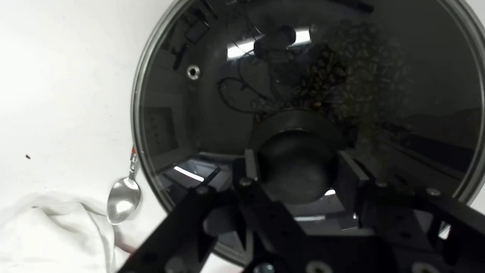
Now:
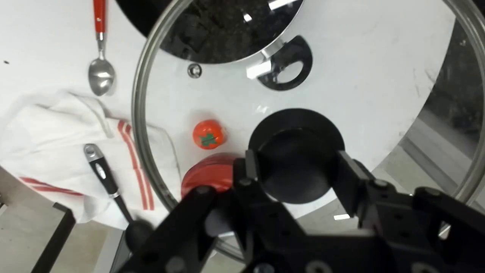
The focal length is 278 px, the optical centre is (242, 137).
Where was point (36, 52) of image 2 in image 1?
[61, 156]
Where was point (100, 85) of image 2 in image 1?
[118, 210]
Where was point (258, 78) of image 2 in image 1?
hidden
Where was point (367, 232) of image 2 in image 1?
on the gripper
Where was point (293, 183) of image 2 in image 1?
moved
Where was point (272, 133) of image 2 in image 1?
moved
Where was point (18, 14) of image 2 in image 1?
[54, 115]
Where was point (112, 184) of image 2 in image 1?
out of view
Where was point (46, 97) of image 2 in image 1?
[56, 204]
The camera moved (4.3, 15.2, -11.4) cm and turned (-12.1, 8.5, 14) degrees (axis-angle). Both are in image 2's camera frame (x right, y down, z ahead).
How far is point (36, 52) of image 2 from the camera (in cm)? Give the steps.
In image 1: (61, 156)
Lens distortion: small
Without the rotation = (61, 156) rotated by (12.1, -8.5, -14) degrees = (2, 150)
Disparity in y = 150 - 52 = 98 px
Pixels from centre = 150 - 137 = 13 px
Depth = (focal length * move down - pixels from centre * move ahead) / disparity = (278 * 15.2 - 13 * (-11.4)) / 98 = (4225.6 - (-148.2)) / 98 = 4373.8 / 98 = 44.6 cm
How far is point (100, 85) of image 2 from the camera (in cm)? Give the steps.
In image 1: (118, 210)
Lens distortion: small
Without the rotation = (118, 210) rotated by (12.1, -8.5, -14) degrees = (88, 187)
Disparity in y = 187 - 85 = 102 px
Pixels from centre = 187 - 137 = 50 px
Depth = (focal length * move down - pixels from centre * move ahead) / disparity = (278 * 15.2 - 50 * (-11.4)) / 102 = (4225.6 - (-570)) / 102 = 4795.6 / 102 = 47.0 cm
